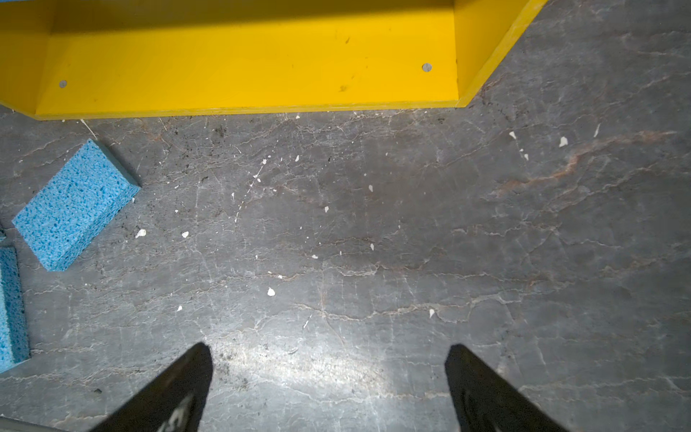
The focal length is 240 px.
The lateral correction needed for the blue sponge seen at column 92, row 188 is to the left.
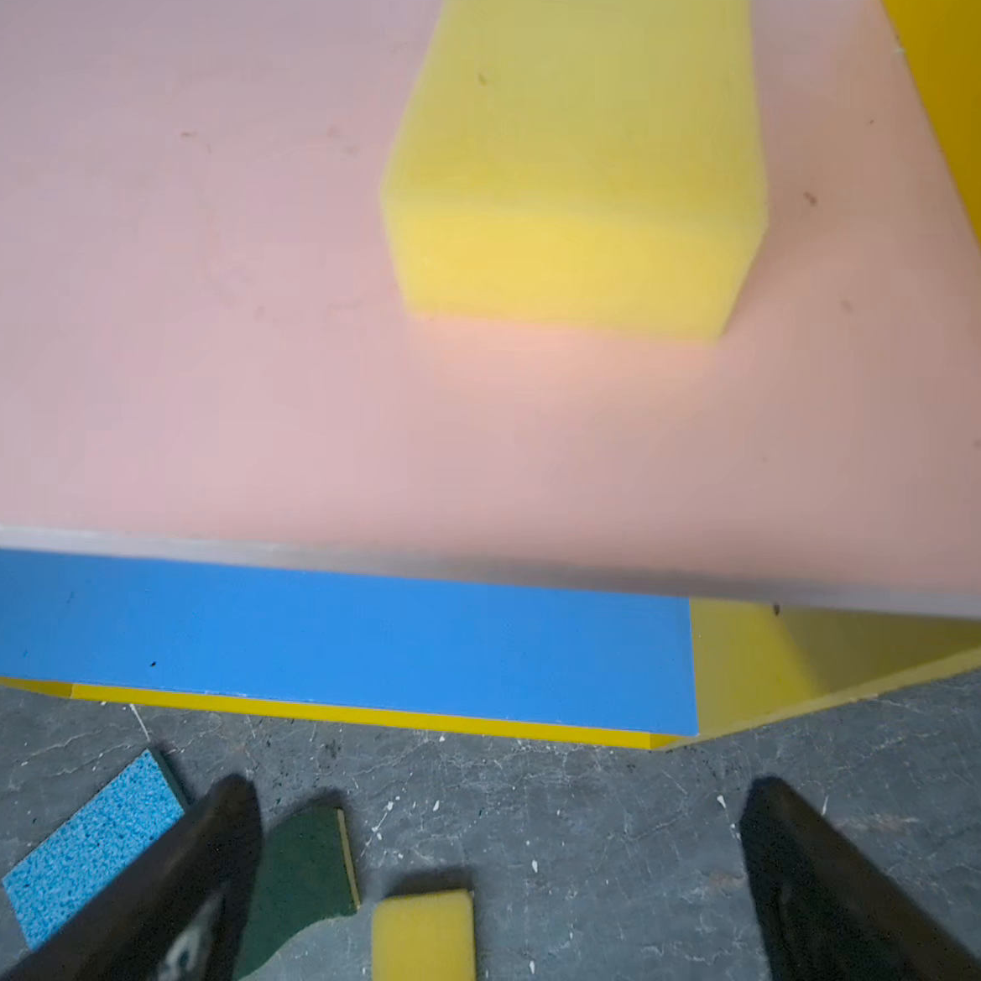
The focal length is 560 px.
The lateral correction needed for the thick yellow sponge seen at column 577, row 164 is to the right.
